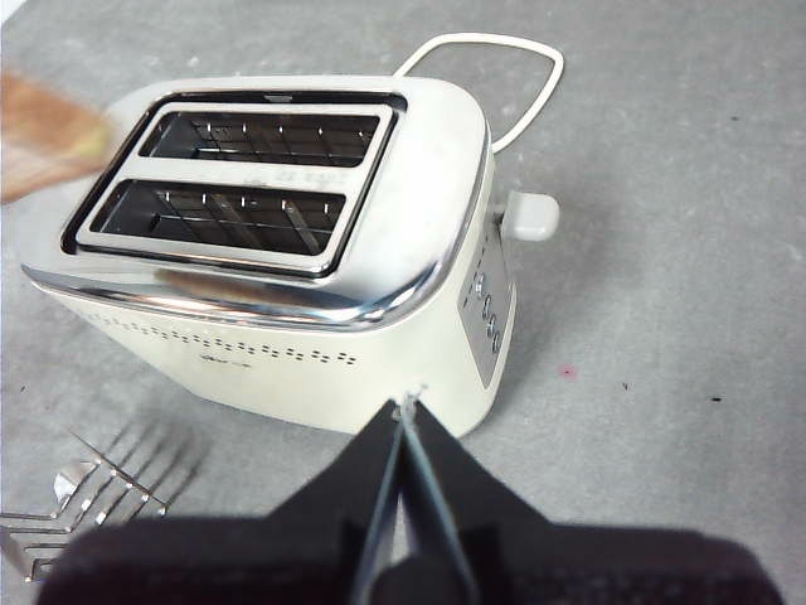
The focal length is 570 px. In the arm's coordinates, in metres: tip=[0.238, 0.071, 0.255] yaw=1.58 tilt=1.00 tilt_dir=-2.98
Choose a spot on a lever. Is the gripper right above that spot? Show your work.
Lever: pixel (529, 216)
Spot straight below the gripper: (507, 586)
Offset right in the picture ~ 0.039 m
Offset up in the picture ~ 0.159 m
Picture right, in the arm's axes = (cos(yaw), sin(yaw)) = (cos(1.58), sin(1.58)) = (-0.009, 1.000)
Picture up, in the arm's axes = (-sin(yaw), cos(yaw)) = (-1.000, -0.009)
Move = offset right * picture right + offset up * picture up = 0.039 * (-0.009, 1.000) + 0.159 * (-1.000, -0.009) = (-0.159, 0.038) m
Goal = tip + move = (0.238, 0.071) + (-0.159, 0.038) = (0.079, 0.109) m
Distance to move = sqrt((-0.159)**2 + 0.038**2) = 0.163 m
Lined up (within 0.02 m)? 0.163 >= 0.02, so no
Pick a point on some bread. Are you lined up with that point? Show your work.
Bread: pixel (43, 144)
Spot straight below the gripper: (507, 586)
Offset right in the picture ~ -0.129 m
Offset up in the picture ~ 0.105 m
Picture right, in the arm's axes = (cos(yaw), sin(yaw)) = (cos(1.58), sin(1.58)) = (-0.009, 1.000)
Picture up, in the arm's axes = (-sin(yaw), cos(yaw)) = (-1.000, -0.009)
Move = offset right * picture right + offset up * picture up = -0.129 * (-0.009, 1.000) + 0.105 * (-1.000, -0.009) = (-0.104, -0.130) m
Goal = tip + move = (0.238, 0.071) + (-0.104, -0.130) = (0.134, -0.059) m
Distance to move = sqrt((-0.104)**2 + (-0.130)**2) = 0.166 m
Lined up (within 0.02 m)? 0.166 >= 0.02, so no
